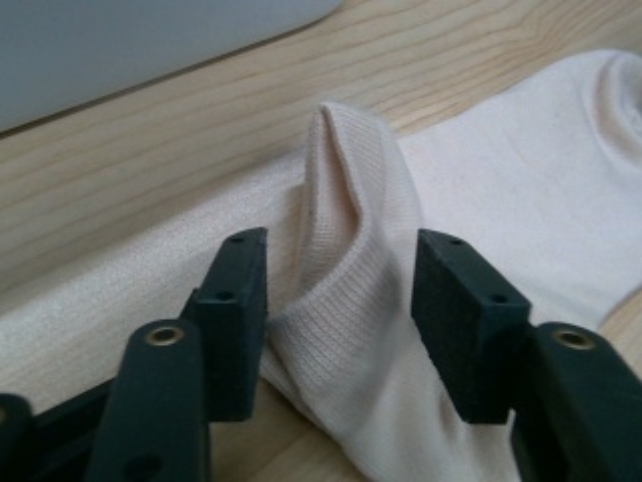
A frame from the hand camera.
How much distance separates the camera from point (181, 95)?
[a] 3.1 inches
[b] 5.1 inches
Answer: b
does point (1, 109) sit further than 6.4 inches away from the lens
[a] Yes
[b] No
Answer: b
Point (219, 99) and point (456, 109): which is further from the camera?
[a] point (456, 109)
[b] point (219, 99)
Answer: a
